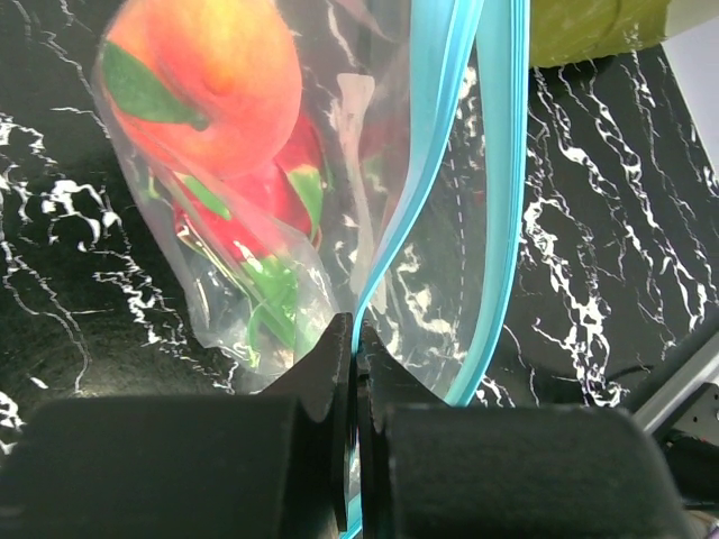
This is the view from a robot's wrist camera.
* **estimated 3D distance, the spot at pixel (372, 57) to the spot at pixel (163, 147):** 6.8in.
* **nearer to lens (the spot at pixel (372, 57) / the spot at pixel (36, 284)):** The spot at pixel (36, 284).
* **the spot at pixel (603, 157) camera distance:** 17.0in.
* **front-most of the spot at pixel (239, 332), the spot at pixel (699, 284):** The spot at pixel (239, 332).
